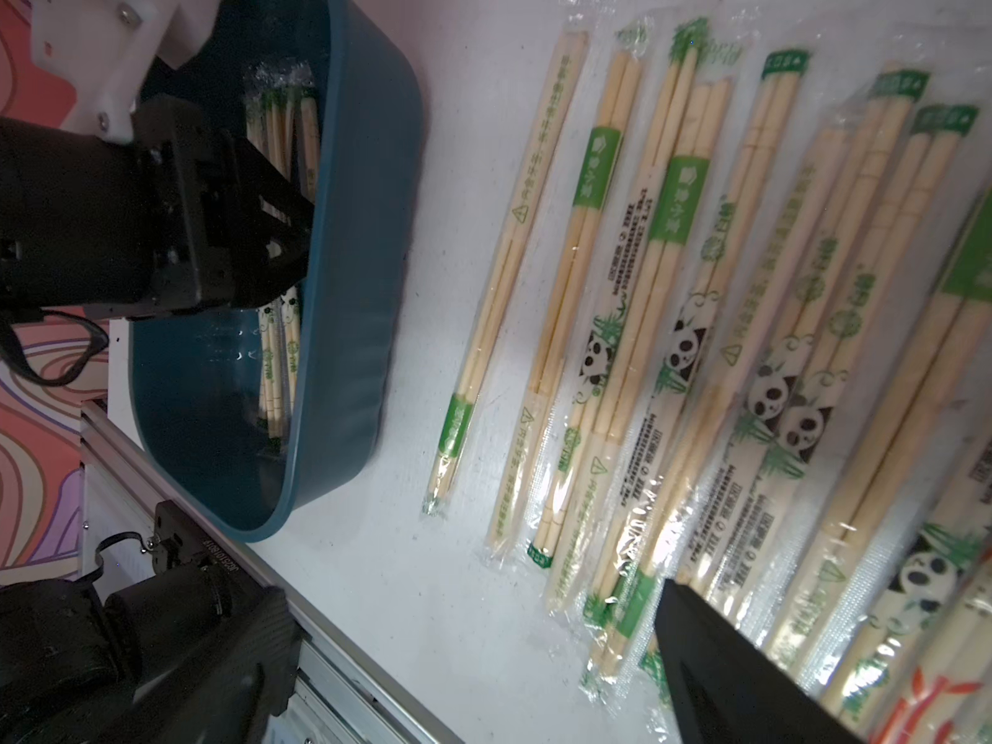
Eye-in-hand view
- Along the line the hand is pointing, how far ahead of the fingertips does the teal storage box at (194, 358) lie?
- 0.19 metres
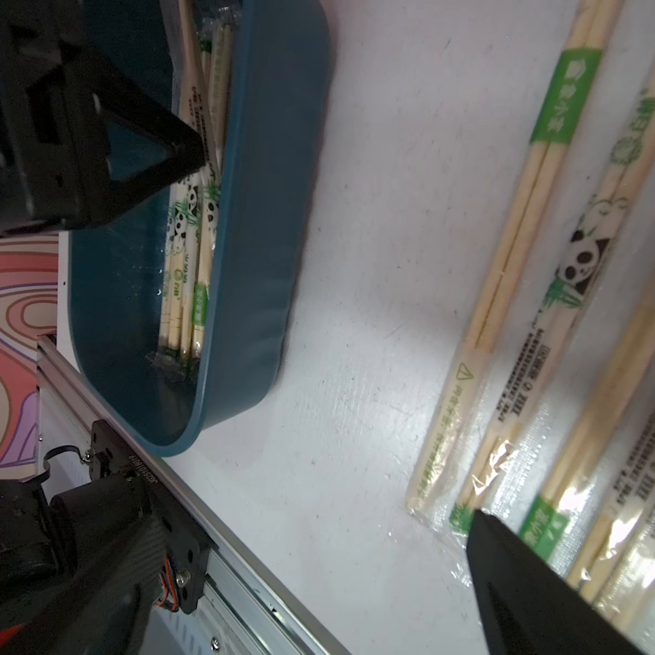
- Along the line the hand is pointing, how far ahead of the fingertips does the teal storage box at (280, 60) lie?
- 0.12 metres
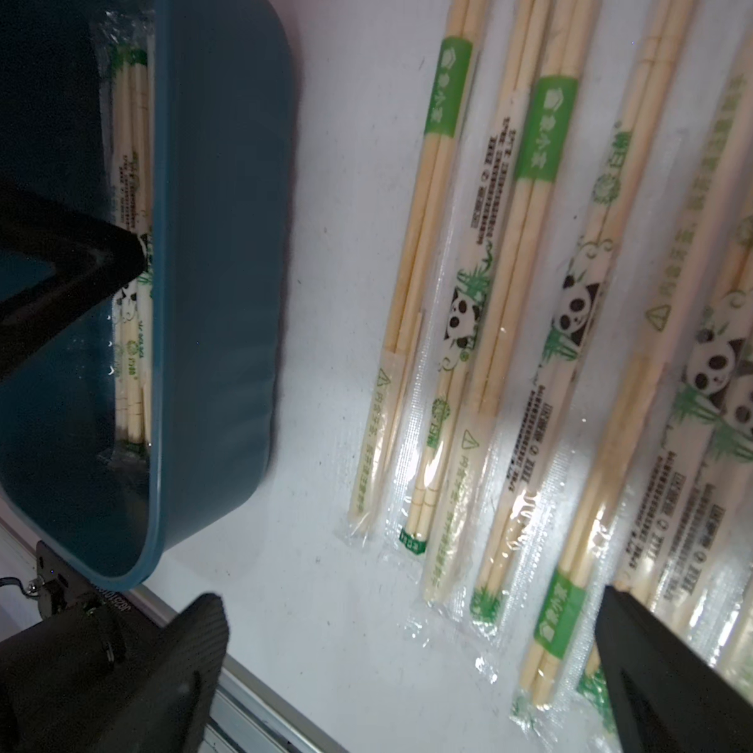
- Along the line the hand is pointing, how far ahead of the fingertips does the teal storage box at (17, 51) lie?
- 0.19 metres
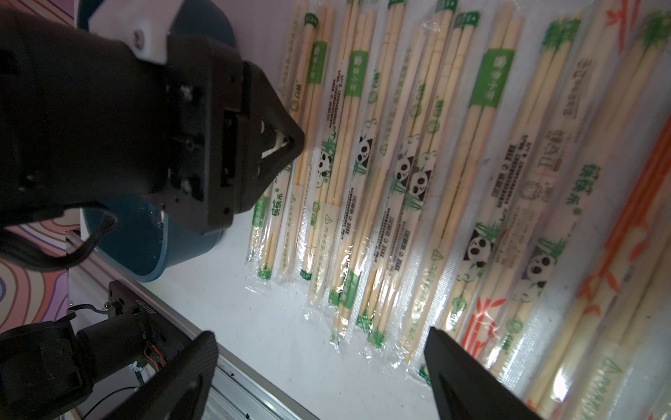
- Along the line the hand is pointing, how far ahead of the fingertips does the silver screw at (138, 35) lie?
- 0.05 metres
